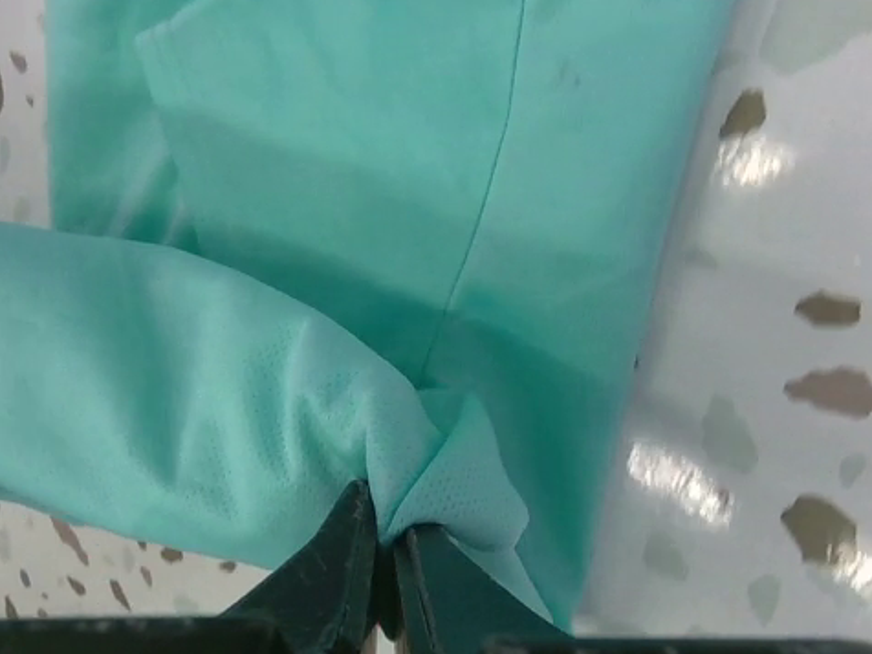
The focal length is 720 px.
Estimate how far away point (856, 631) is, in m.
0.19
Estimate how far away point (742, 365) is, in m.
0.19
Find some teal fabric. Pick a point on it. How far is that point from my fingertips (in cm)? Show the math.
Where the fingertips would meet: pixel (385, 495), depth ~ 14.9 cm
Teal fabric: pixel (134, 389), depth ~ 19.6 cm
Ahead = object depth - fingertip depth = 19.6 - 14.9 = 4.7 cm
Right of the fingertips ~ -6.9 cm
Down from the fingertips ~ -2.3 cm
Straight-line distance = sqrt(ahead**2 + right**2 + down**2) = sqrt(4.7**2 + (-6.9)**2 + (-2.3)**2) = 8.7 cm
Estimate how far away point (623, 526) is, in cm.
21.5
